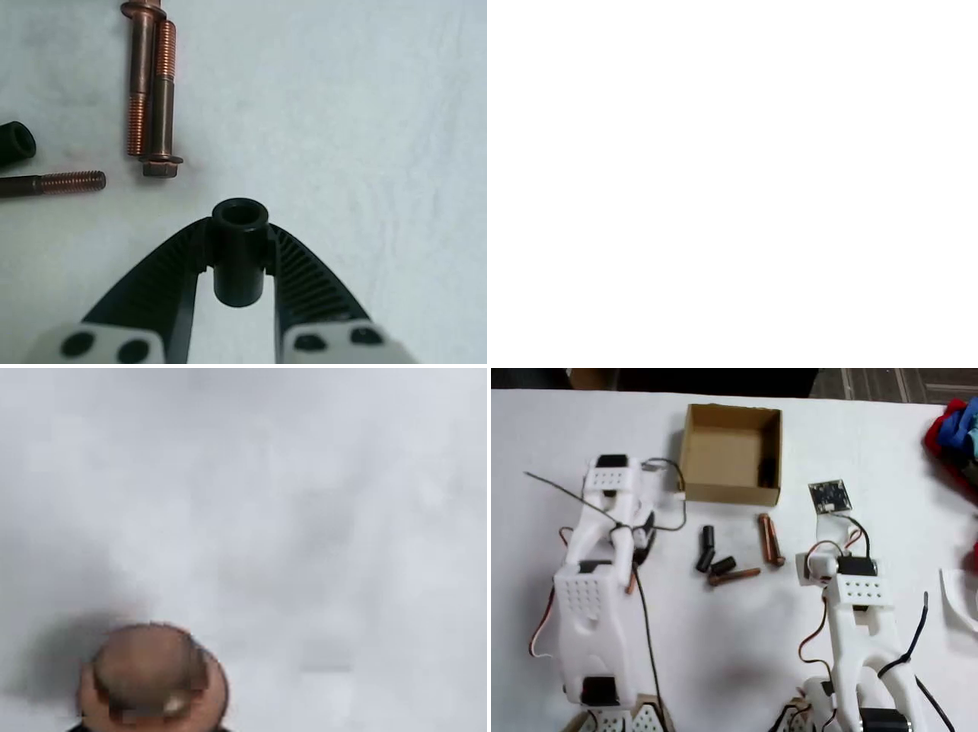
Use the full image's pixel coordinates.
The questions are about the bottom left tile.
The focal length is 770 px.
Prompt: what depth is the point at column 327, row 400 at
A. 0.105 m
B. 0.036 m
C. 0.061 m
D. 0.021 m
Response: A

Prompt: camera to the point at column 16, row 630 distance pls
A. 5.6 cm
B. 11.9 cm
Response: B

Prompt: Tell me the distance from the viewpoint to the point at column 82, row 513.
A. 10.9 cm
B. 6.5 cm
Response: A

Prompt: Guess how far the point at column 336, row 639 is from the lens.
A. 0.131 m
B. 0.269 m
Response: A

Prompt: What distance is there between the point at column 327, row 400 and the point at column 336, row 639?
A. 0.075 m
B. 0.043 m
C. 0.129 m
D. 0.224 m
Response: B

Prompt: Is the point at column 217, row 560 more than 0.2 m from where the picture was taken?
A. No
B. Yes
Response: A

